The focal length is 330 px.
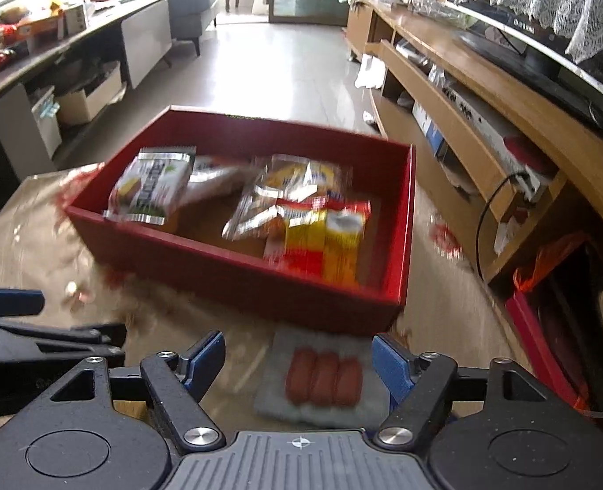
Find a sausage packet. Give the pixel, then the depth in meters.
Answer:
[323, 382], 0.203 meters

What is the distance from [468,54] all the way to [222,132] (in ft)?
1.69

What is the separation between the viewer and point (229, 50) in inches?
59.79

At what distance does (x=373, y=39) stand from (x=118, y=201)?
1.22 metres

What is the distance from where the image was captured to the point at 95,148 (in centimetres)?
85.4

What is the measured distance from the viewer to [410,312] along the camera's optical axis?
25.7cm

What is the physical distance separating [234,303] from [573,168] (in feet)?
1.18

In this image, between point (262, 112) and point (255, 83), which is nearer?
point (262, 112)

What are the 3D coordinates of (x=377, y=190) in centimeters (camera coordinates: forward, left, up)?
(33.1, -7.8, 5.7)

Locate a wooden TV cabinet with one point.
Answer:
[477,111]

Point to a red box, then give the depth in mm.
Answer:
(230, 273), 211 mm

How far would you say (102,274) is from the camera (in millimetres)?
263

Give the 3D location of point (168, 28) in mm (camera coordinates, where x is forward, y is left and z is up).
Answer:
(1188, 606, 1002)

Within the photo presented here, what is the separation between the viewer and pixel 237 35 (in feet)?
5.83

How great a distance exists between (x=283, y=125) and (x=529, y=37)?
0.60 meters

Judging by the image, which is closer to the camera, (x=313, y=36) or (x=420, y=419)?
(x=420, y=419)

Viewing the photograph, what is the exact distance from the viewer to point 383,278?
0.26 metres

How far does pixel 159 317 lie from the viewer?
0.24 metres

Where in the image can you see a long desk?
(40, 57)

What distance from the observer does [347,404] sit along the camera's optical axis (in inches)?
7.65

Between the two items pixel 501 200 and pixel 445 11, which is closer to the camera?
pixel 501 200
